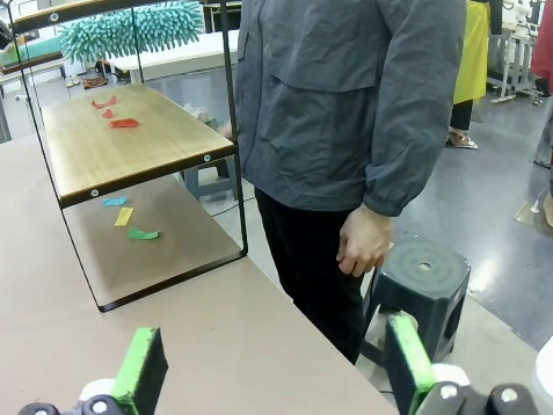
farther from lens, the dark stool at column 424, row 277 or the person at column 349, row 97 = dark stool
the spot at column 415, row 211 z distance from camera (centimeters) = 205.4
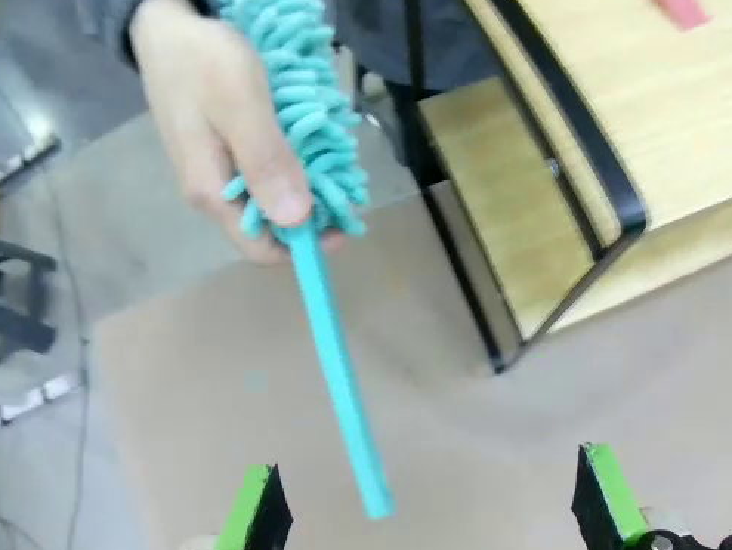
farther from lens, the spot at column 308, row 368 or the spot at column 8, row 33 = spot at column 8, row 33
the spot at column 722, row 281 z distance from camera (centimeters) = 47.9
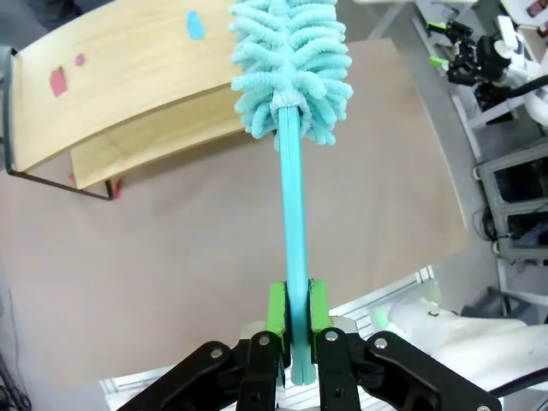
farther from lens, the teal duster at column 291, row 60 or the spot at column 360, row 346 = teal duster at column 291, row 60
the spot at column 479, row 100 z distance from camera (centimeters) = 169.4
